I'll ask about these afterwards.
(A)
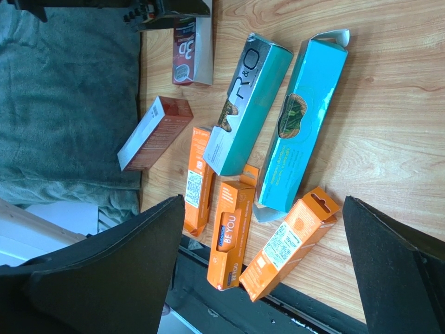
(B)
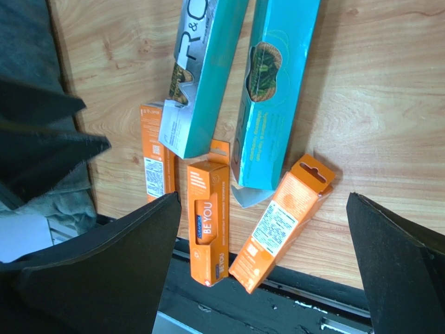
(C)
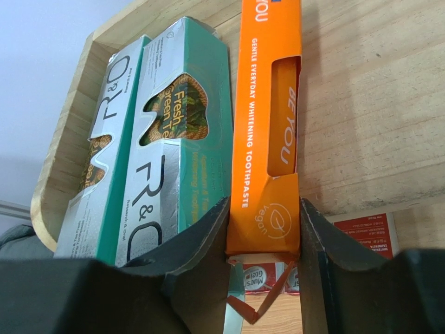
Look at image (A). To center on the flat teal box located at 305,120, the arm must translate right.
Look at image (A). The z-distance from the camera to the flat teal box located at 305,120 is 32cm.
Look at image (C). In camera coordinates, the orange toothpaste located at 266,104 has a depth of 12cm.
